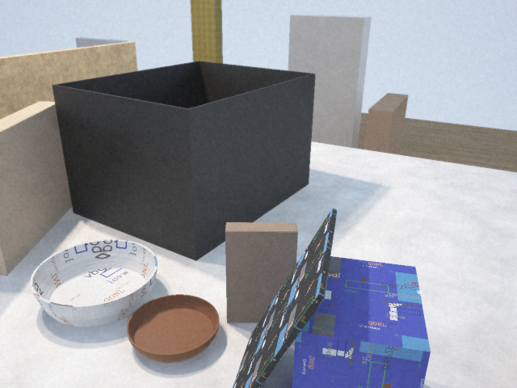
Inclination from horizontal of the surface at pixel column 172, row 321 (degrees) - 0 degrees
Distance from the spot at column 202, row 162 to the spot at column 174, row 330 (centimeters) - 20.2 cm
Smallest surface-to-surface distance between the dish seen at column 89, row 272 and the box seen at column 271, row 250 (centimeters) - 8.4 cm
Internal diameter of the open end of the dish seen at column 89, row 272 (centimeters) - 13.1 cm
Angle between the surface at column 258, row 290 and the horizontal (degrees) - 90 degrees
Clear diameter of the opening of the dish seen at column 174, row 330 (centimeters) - 8.9 cm
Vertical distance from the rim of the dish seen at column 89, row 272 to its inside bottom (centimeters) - 3.3 cm
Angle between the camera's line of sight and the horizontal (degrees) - 24 degrees
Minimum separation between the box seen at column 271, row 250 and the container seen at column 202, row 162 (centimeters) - 11.4 cm
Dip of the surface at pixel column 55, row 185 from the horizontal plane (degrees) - 90 degrees
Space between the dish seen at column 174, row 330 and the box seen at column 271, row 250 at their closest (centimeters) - 1.0 cm
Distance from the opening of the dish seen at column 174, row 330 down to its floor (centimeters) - 1.4 cm
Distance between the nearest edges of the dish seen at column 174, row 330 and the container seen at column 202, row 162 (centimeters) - 9.7 cm
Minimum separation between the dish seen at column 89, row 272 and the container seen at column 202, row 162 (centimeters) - 5.2 cm
